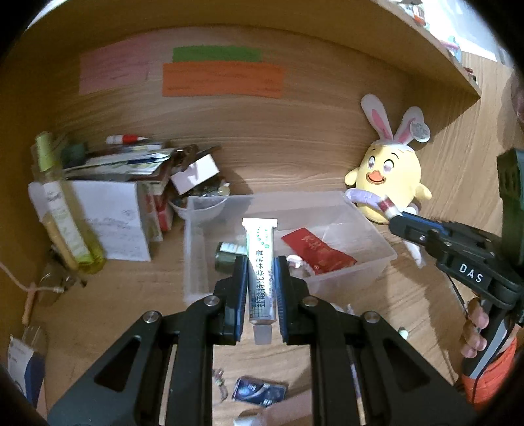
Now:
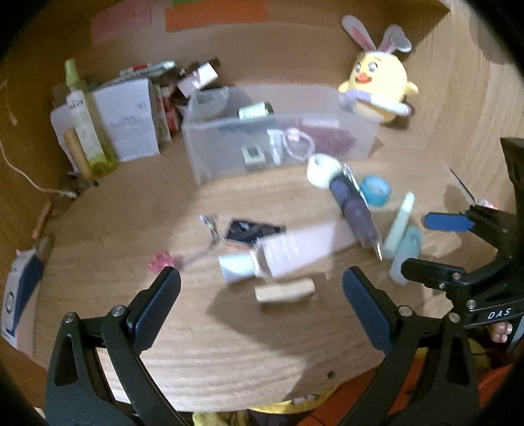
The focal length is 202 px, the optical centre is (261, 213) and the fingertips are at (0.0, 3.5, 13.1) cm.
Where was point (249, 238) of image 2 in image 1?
[256, 399]
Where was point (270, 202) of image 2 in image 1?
[274, 357]
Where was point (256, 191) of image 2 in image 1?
[260, 342]
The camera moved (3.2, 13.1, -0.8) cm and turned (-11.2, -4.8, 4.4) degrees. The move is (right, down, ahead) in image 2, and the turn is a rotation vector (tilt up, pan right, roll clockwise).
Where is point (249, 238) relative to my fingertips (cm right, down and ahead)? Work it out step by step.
Match in image 1: (256, 399)
Lens distortion: too large to triangulate
Estimated depth: about 17.5 cm
Right of the camera = (x - centre x) * depth / focal length = (249 - 261) * 17.5 / 202 = -1.0 cm
Down from the camera = (y - centre y) * depth / focal length = (238 - 213) * 17.5 / 202 = 2.2 cm
From the fingertips = (right, down, depth) - fingertips = (-1.0, 2.2, 17.5) - (0.0, 3.5, 13.1) = (-1.0, -1.3, 4.4) cm
Would the fingertips close on that exact spot? no
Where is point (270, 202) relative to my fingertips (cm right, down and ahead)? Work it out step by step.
Match in image 1: (274, 357)
Lens distortion: too large to triangulate
Estimated depth: about 21.5 cm
Right of the camera = (x - centre x) * depth / focal length = (270 - 261) * 21.5 / 202 = 1.0 cm
Down from the camera = (y - centre y) * depth / focal length = (202 - 213) * 21.5 / 202 = -1.2 cm
From the fingertips = (right, down, depth) - fingertips = (1.0, -1.2, 21.5) - (0.0, 3.5, 13.1) = (1.0, -4.7, 8.4) cm
Would the fingertips close on that exact spot? no
